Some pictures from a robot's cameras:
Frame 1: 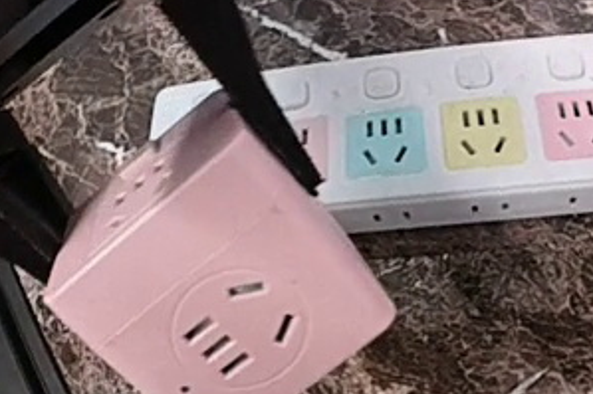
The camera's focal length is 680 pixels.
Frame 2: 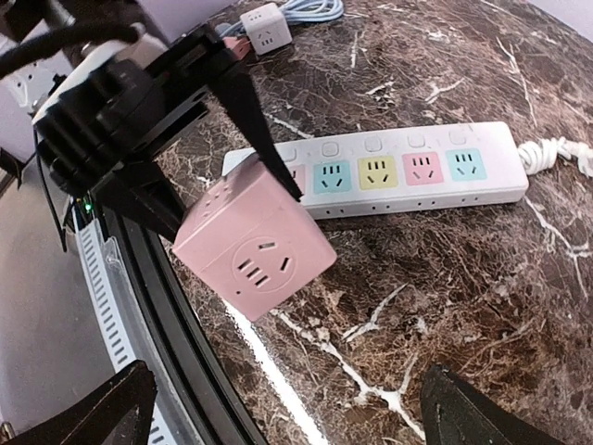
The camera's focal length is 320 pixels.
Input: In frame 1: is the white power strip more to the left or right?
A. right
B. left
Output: A
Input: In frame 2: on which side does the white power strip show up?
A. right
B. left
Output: A
